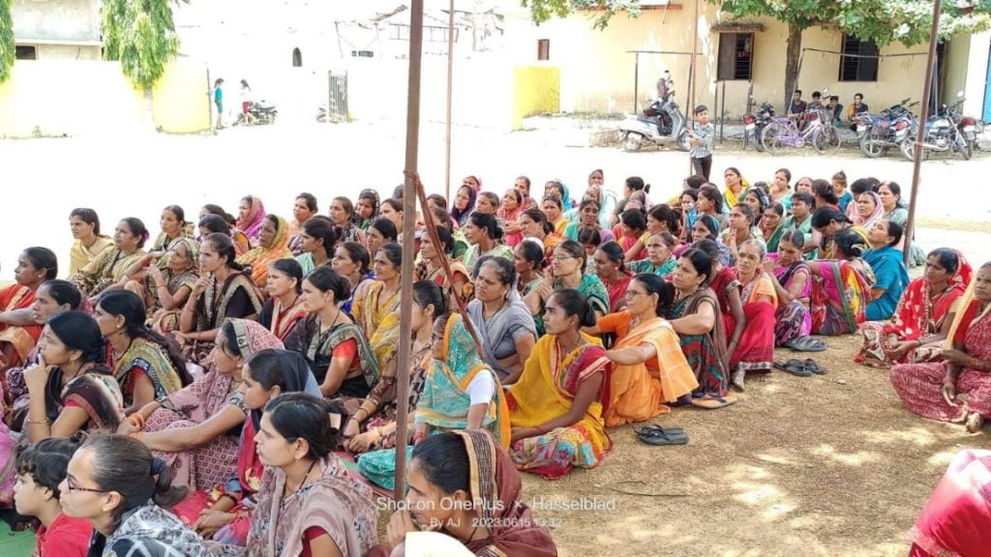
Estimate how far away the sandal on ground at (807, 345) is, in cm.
622.3
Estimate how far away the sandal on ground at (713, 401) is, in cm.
515.6
